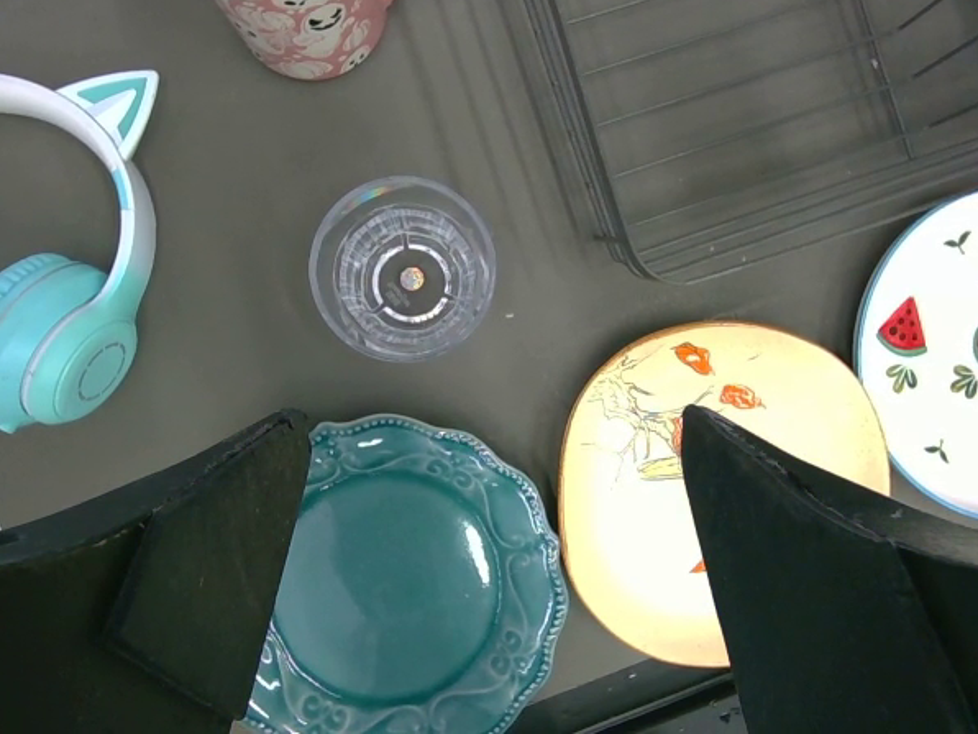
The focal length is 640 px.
1. If you covered the half of the photo that does show the teal cat-ear headphones at x=46, y=332, which half would stay visible, right or left?
(A) left
(B) right
(B)
2. Would a rightward sideways sweep of the gripper, in the camera's view, be the direction that could clip the teal cat-ear headphones at x=46, y=332?
(A) no
(B) yes
(A)
3. For a narrow frame that holds only half the photo, right or left, which half should go in so the pink mug at x=306, y=7 is excluded?
(A) left
(B) right
(B)
